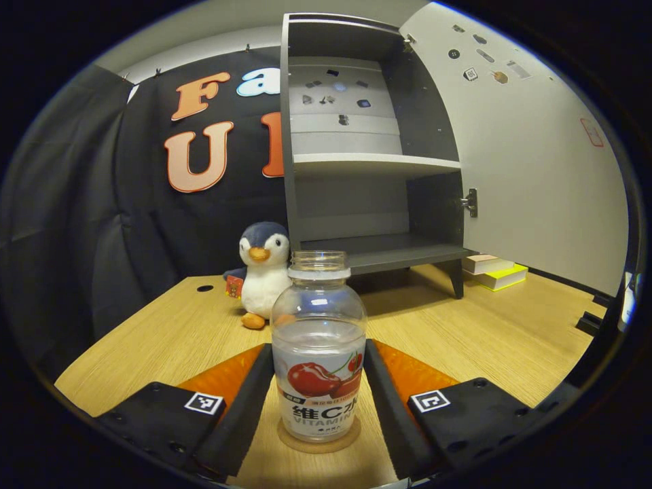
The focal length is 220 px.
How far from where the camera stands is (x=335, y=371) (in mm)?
105

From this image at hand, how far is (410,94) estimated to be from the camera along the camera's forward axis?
0.470 metres

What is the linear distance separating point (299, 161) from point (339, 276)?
0.264m

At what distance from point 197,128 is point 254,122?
25.0 centimetres

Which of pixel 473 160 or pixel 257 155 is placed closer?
pixel 473 160

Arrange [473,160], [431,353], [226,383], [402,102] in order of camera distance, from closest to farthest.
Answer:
[226,383]
[431,353]
[473,160]
[402,102]

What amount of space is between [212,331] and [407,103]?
2.838ft

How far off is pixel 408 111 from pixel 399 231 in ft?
1.442

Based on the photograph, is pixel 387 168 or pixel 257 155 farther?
pixel 257 155

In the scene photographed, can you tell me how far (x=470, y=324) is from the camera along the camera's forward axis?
32.8cm

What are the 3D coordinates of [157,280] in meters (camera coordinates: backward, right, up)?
(-0.753, -0.745, -0.180)

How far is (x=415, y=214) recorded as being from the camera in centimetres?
61.1

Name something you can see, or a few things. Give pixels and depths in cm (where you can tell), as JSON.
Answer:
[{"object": "wooden table", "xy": [494, 339], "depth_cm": 26.1}, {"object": "bottle", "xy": [318, 346], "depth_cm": 10.6}, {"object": "toy penguin", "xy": [261, 272], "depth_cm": 40.4}, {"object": "round coaster", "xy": [288, 443]}, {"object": "cabinet", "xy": [371, 136], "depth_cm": 60.8}]

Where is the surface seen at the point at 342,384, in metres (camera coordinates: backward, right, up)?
(-0.108, 0.011, -0.096)

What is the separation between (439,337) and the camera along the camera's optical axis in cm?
31.3

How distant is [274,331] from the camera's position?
0.120m

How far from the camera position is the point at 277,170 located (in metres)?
0.749

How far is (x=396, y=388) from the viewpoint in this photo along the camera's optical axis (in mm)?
79
